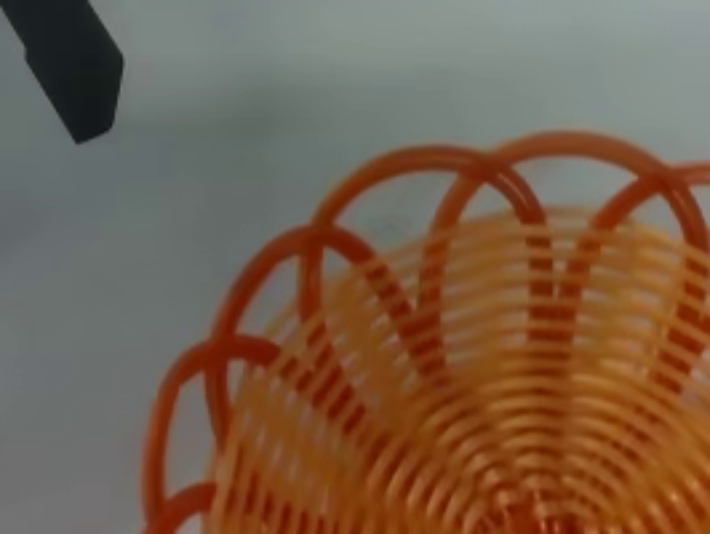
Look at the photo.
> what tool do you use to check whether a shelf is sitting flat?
a spirit level
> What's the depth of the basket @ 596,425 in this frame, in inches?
10.9
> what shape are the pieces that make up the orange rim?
rounded loops
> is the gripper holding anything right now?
no, nothing visible
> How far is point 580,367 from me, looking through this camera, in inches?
11.0
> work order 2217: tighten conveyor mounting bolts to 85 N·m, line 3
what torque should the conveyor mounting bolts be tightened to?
85 N·m
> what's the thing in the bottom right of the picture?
a woven basket
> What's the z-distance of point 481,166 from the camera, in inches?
10.8
